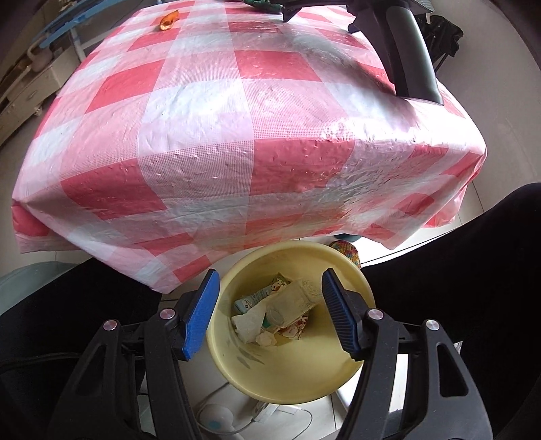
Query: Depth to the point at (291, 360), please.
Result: 32.0 cm
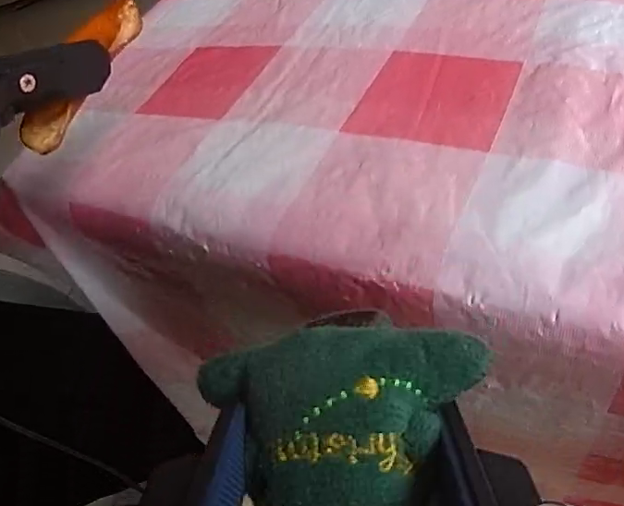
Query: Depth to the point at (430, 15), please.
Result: 23.5 cm
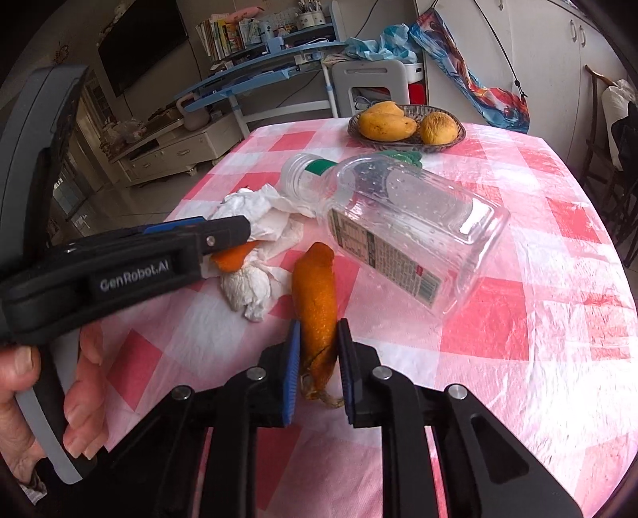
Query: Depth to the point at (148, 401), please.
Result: 11.8 cm
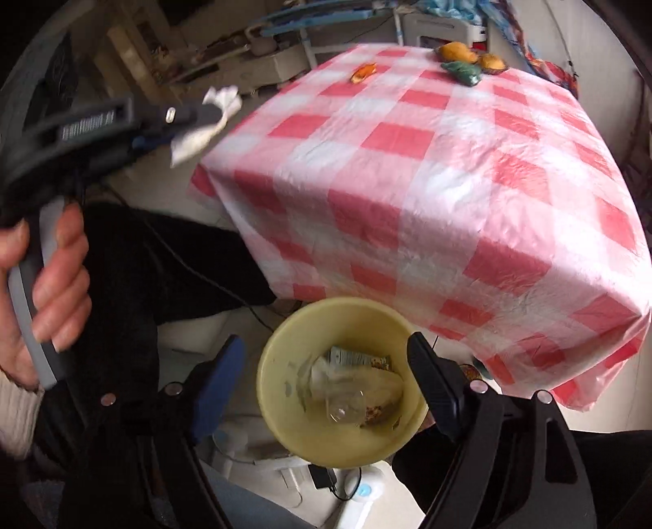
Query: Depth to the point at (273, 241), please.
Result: 32.3 cm
